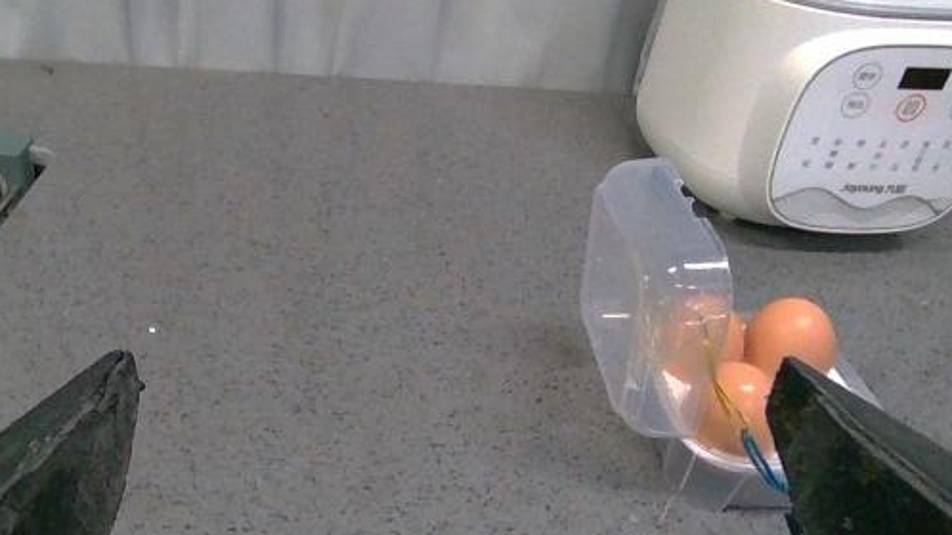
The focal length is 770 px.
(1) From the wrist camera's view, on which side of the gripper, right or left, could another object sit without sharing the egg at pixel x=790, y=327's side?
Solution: Left
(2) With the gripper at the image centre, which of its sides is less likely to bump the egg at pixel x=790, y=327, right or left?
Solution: Left
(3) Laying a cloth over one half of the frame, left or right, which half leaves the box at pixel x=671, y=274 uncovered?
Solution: Left
